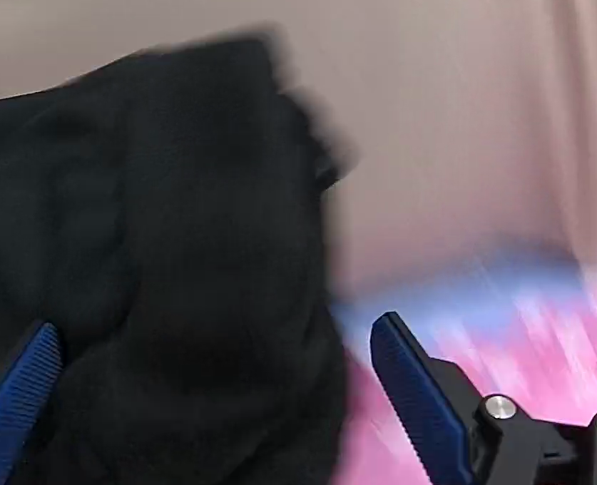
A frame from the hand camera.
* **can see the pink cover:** yes
